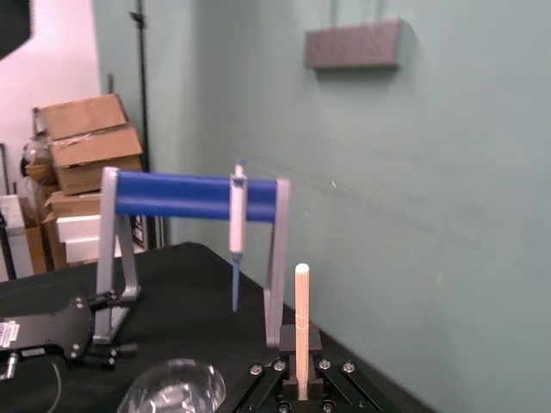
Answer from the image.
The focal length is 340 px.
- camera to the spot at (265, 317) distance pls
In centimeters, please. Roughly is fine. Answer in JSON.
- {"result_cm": 64}
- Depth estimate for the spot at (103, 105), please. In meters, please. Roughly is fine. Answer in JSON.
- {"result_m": 1.66}
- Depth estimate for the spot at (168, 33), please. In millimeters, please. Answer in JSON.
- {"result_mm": 1475}
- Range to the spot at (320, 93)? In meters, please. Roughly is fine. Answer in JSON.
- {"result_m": 0.89}
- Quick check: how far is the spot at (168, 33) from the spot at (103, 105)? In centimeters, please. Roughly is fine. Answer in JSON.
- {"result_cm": 49}
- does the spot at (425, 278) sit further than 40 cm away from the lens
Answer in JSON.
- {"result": true}
